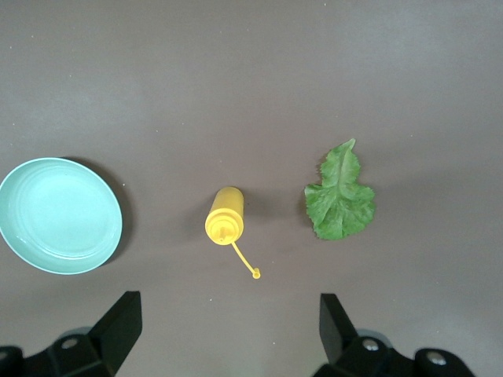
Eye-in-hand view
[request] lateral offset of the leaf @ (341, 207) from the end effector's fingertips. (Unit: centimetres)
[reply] 16.1 to the right
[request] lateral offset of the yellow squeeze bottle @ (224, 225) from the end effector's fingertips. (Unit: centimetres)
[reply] 2.2 to the left
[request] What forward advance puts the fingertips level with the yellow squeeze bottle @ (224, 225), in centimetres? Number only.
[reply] 19.9
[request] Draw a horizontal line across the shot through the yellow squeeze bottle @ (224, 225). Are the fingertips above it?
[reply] no
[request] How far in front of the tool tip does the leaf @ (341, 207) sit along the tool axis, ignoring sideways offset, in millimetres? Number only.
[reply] 344
